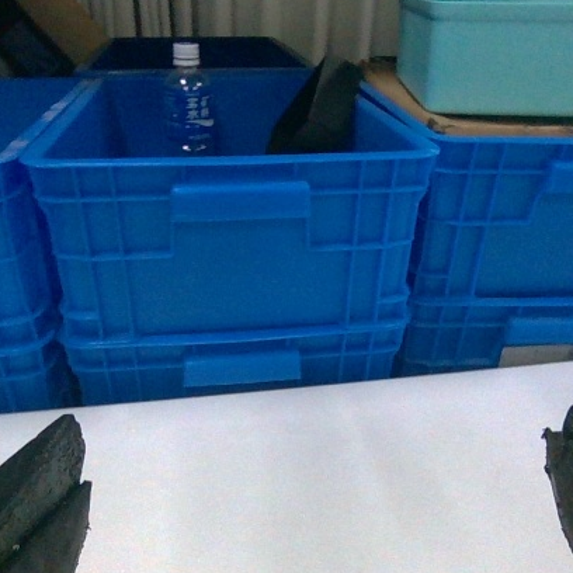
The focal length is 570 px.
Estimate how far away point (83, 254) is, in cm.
44.3
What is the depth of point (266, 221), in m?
0.444
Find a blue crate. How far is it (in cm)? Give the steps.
Location: (242, 239)
Edge pixels: (45, 214), (426, 185)
Size in pixels = sqrt((426 - 45)^2 + (214 - 185)^2) = 382 px
True size: about 29.4 cm
Depth = focal length * true size / size in pixels = 570 * 29.4 / 382 = 43.9 cm
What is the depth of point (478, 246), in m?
0.525
